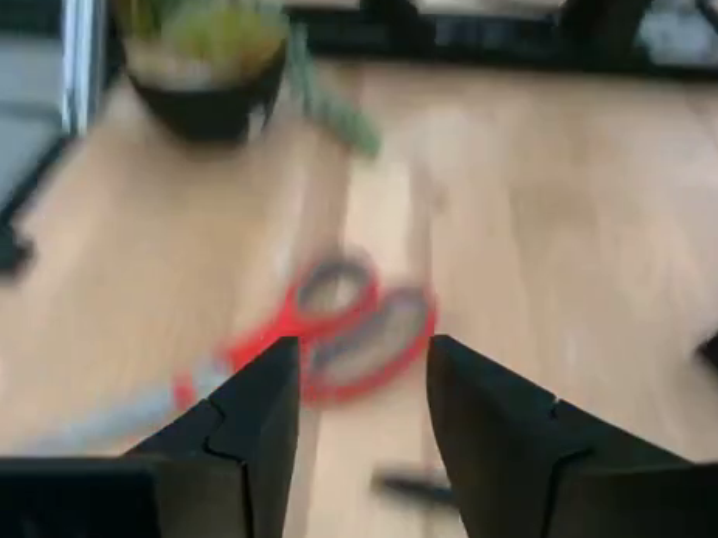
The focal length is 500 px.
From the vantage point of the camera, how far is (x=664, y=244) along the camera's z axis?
10.95 inches

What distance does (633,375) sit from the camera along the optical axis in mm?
225

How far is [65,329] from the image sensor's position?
0.714 ft

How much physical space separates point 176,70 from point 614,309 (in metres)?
0.25

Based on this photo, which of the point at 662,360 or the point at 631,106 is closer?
the point at 662,360

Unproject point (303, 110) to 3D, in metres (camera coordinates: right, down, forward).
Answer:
(-0.039, -0.107, 0.339)

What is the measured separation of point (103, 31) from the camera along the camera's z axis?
333 mm

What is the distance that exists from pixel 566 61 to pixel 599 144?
9.0 cm

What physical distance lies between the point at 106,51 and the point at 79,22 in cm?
3.0

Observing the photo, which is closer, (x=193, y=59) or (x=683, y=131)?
(x=193, y=59)

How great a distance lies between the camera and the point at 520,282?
25.4 centimetres

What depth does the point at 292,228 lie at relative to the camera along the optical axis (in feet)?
0.88

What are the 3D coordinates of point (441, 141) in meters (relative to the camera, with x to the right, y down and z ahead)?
(0.051, -0.081, 0.326)

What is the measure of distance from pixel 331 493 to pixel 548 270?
0.15m

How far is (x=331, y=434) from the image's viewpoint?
0.645 feet

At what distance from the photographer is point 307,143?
317 mm

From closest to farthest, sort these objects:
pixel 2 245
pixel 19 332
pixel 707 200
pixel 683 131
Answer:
pixel 19 332 < pixel 2 245 < pixel 707 200 < pixel 683 131

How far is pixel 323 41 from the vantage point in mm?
379

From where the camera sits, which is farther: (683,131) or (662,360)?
(683,131)

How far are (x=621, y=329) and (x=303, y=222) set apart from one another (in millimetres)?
162

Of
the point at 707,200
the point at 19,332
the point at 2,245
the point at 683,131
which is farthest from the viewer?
the point at 683,131

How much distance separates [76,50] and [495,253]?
11.59 inches

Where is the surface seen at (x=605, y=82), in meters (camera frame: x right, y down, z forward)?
(0.178, -0.135, 0.382)
